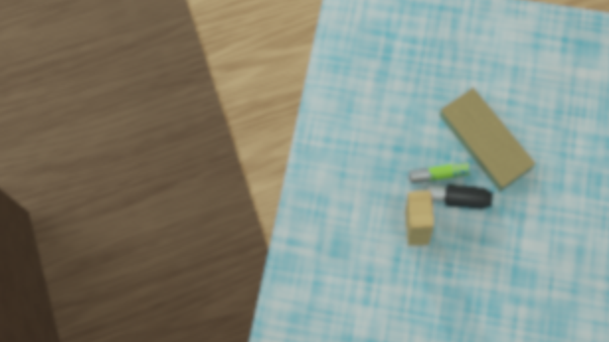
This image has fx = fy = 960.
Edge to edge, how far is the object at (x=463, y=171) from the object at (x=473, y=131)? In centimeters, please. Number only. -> 0.6
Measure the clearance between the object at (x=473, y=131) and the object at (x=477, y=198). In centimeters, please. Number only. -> 0.6
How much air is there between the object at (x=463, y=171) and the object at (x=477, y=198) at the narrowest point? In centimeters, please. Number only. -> 0.5
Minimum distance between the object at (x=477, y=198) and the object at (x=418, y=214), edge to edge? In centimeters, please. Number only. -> 0.6
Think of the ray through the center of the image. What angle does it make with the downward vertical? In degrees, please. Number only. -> 18
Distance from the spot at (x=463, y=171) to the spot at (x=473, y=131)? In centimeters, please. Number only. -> 3.0
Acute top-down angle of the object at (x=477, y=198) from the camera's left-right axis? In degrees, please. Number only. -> 7
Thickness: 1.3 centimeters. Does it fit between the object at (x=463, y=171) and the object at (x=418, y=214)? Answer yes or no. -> Yes.
